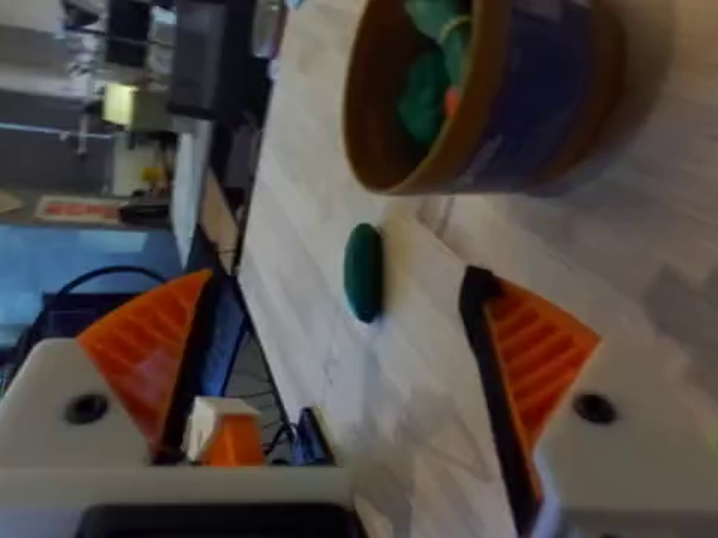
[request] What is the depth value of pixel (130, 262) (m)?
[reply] 3.201 meters
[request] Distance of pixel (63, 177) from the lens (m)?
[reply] 4.332 meters
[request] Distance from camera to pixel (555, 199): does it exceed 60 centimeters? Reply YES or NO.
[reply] NO
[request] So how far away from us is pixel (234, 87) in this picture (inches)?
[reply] 80.9 inches
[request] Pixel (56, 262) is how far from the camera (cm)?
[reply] 303.3 centimeters
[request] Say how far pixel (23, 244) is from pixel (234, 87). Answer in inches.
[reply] 68.6 inches
